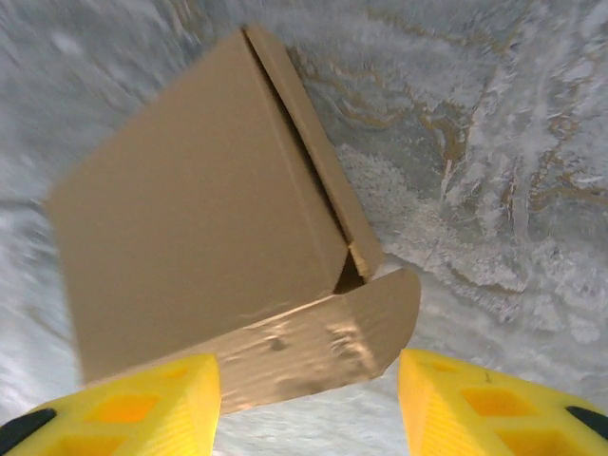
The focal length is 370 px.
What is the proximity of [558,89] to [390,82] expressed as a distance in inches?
3.10

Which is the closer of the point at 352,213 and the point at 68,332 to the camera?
the point at 352,213

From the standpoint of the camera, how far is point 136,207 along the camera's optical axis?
21.5 centimetres

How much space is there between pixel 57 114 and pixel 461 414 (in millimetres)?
360

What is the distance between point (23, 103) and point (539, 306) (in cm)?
41.8

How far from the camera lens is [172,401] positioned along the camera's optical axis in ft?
0.220

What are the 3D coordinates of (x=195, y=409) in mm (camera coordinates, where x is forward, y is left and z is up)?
(76, 23, -37)

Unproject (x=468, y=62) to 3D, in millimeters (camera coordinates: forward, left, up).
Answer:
(184, -82, 83)

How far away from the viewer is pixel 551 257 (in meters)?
0.186

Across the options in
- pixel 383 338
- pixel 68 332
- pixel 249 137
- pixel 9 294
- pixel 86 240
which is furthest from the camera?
pixel 9 294

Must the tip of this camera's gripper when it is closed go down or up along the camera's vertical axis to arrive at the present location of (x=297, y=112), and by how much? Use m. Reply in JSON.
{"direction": "up", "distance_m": 0.093}

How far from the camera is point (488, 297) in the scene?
20.2cm

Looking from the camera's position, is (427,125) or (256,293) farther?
(427,125)

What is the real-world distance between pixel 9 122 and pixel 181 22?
0.210m

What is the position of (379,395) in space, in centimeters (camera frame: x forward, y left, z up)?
(23.9, -4.8, -10.8)

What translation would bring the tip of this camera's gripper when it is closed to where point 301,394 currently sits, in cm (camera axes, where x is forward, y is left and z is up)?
(7.8, 0.3, -4.1)

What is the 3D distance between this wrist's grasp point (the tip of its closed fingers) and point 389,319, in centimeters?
7.2

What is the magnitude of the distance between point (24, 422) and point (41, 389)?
43.4 centimetres

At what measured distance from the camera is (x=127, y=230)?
0.713ft

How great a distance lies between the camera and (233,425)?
11.61 inches

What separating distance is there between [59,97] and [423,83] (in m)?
0.286

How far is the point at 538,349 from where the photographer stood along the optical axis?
197 mm

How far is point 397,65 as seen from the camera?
197 mm

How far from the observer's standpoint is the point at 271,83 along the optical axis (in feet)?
0.605

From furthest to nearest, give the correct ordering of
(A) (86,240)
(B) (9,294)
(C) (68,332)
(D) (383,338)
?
1. (B) (9,294)
2. (C) (68,332)
3. (A) (86,240)
4. (D) (383,338)

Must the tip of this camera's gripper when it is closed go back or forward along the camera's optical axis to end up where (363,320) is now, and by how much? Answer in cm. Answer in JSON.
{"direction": "forward", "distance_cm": 6.1}

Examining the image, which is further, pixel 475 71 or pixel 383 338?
pixel 475 71
